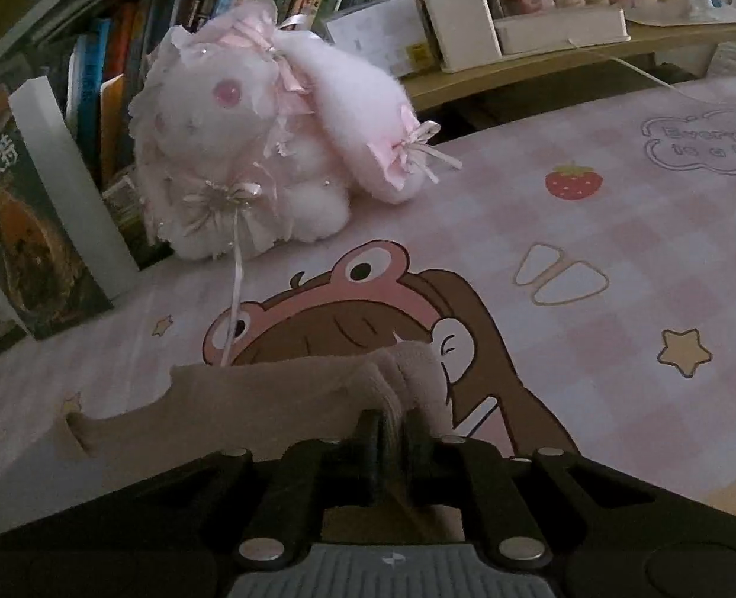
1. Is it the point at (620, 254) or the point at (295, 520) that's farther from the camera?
The point at (620, 254)
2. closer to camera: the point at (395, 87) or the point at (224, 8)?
The point at (395, 87)
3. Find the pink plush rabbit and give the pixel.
(263, 140)
